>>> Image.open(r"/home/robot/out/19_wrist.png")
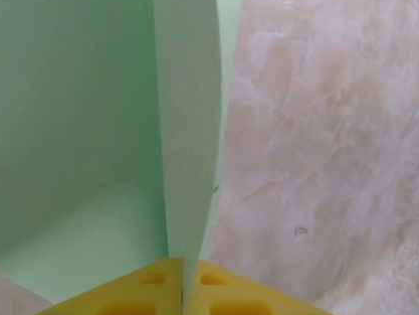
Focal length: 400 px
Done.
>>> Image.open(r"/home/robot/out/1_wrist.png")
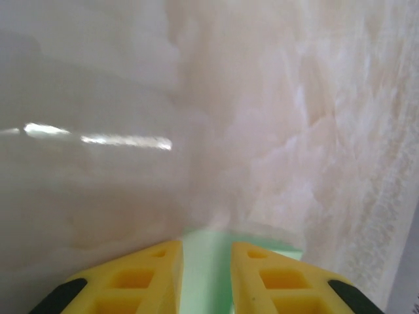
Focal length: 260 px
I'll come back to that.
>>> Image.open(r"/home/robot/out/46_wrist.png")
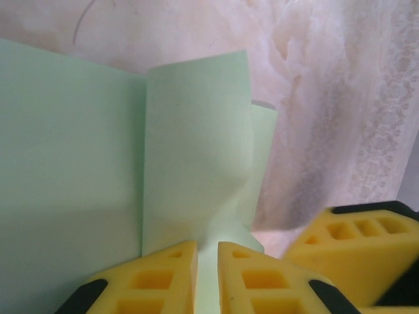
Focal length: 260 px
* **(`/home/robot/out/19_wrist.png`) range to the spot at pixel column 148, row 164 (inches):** 4.8
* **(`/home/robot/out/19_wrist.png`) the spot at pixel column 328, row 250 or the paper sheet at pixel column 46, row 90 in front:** paper sheet at pixel column 46, row 90
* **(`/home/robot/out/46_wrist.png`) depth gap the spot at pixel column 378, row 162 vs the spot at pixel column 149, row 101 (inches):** 9.2
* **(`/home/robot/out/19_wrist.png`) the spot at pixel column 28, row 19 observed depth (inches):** 3.4
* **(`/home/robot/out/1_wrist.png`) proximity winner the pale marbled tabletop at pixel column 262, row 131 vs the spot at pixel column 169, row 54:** spot at pixel column 169, row 54
